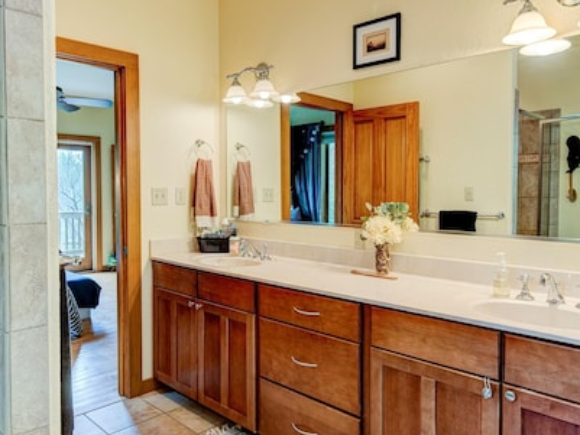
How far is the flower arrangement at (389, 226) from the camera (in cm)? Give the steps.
Edges: (361, 227), (419, 227)
Real size ≈ 28.4 cm
Size in the image = 419 - 361 = 58 px
Focal length ≈ 440 px
Depth = focal length · real size / size in the image = 440 · 28.4 / 58 = 215.4 cm
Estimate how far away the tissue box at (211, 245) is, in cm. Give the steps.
Edges: (197, 244), (229, 245)
Real size ≈ 21.7 cm
Size in the image = √((229 - 197)² + (245 - 244)²) = 32 px
Depth = focal length · real size / size in the image = 440 · 21.7 / 32 = 298.4 cm
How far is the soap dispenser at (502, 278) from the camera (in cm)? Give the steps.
Edges: (501, 252), (500, 298)
Real size ≈ 18.7 cm
Size in the image = √((501 - 500)² + (298 - 252)²) = 46 px
Depth = focal length · real size / size in the image = 440 · 18.7 / 46 = 178.9 cm
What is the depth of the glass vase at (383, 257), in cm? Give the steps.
Edges: (382, 243), (383, 275)
Real size ≈ 16.1 cm
Size in the image = √((383 - 382)² + (275 - 243)²) = 32 px
Depth = focal length · real size / size in the image = 440 · 16.1 / 32 = 221.4 cm
